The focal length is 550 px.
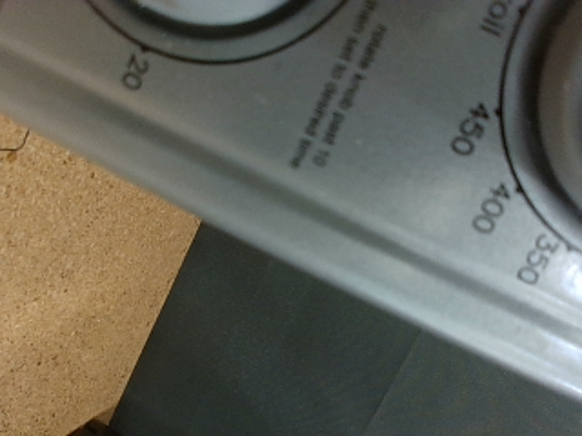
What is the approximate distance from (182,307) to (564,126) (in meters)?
0.434

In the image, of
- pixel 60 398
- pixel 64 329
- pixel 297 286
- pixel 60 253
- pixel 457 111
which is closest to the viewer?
pixel 457 111

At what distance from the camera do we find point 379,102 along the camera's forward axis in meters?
0.067

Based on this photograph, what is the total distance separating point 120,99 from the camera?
0.072 metres

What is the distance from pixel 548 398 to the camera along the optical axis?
0.386 m

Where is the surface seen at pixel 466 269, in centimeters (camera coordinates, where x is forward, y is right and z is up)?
(6.9, 2.1, -0.7)

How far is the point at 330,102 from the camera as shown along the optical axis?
0.222ft

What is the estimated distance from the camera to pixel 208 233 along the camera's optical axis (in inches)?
18.00

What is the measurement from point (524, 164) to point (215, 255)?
40.4 cm

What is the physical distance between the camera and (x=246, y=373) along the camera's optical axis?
456 mm

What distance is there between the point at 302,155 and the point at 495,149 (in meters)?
0.023

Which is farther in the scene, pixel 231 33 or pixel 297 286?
pixel 297 286

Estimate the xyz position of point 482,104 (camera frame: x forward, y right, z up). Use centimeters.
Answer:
(6.5, 2.1, 1.3)

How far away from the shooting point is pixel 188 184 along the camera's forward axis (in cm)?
7.1

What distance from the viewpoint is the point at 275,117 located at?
0.225 ft

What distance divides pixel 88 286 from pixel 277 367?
0.173 metres

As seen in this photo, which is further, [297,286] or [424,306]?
[297,286]

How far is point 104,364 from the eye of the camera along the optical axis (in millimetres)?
422

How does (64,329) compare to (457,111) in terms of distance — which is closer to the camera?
(457,111)

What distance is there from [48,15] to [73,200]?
0.740 ft

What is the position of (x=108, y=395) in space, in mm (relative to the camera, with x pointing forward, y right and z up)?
(459, -157, -147)

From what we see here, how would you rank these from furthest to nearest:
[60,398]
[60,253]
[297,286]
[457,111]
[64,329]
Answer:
[297,286] > [60,398] > [64,329] > [60,253] > [457,111]
